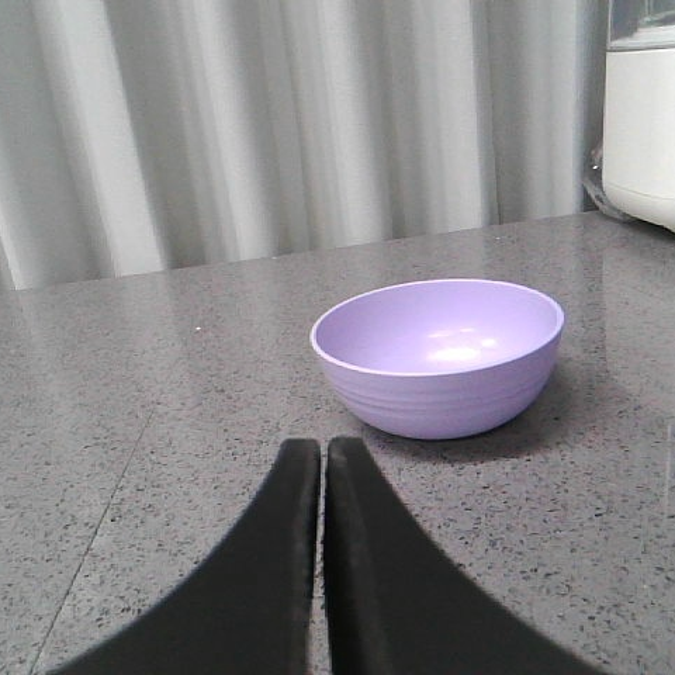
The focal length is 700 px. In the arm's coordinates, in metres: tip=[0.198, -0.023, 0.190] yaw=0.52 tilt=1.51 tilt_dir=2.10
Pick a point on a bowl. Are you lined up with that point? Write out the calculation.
Bowl: at (432, 359)
Where the gripper would land, going straight down: (325, 494)
Gap right in the picture ≈ 0.054 m
Gap up in the picture ≈ 0.289 m
Picture right, in the arm's axes = (cos(yaw), sin(yaw)) = (cos(0.52), sin(0.52)) = (0.868, 0.497)
Picture up, in the arm's axes = (-sin(yaw), cos(yaw)) = (-0.497, 0.868)
Move = gap right · picture right + gap up · picture up = 0.054 · (0.868, 0.497) + 0.289 · (-0.497, 0.868) = (-0.097, 0.278) m
Target = tip + move = (0.198, -0.023) + (-0.097, 0.278) = (0.101, 0.255) m
Length of the move = √((-0.097)² + 0.278²) = 0.294 m
Lined up (within 0.02 m)? 0.294 ≥ 0.02, so no
